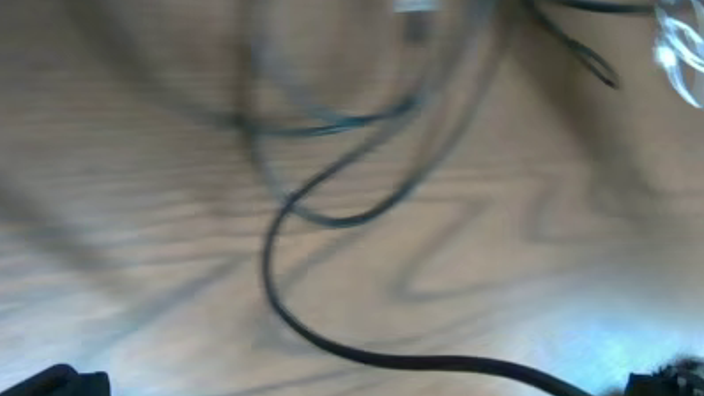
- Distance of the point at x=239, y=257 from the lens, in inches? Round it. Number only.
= 12
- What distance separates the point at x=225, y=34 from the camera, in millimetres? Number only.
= 325
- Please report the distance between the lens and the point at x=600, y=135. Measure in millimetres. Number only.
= 527
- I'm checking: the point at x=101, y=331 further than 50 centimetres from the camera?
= no
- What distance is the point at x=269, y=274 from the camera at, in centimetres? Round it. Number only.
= 32
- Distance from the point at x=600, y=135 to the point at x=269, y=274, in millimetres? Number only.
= 359
